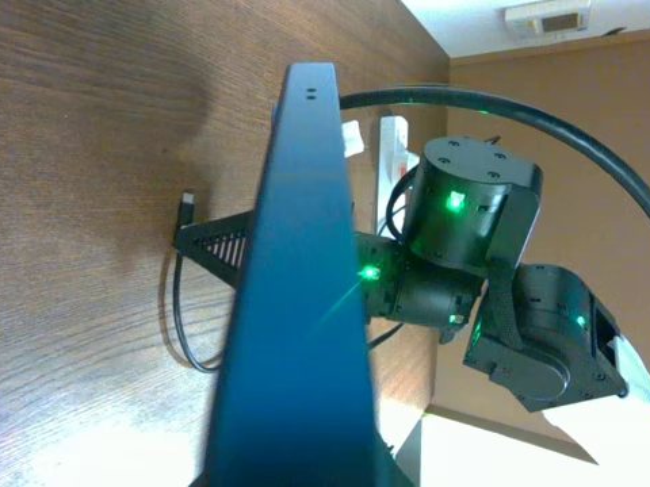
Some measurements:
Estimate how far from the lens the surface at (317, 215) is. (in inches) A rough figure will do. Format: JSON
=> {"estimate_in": 3}
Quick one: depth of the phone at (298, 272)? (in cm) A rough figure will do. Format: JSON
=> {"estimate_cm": 6}
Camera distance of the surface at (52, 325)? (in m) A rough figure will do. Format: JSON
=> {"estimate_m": 0.25}
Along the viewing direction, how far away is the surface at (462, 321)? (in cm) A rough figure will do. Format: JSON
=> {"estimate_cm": 28}
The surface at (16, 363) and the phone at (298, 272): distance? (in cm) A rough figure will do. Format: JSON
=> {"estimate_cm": 24}
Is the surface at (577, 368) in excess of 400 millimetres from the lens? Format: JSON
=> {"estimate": false}
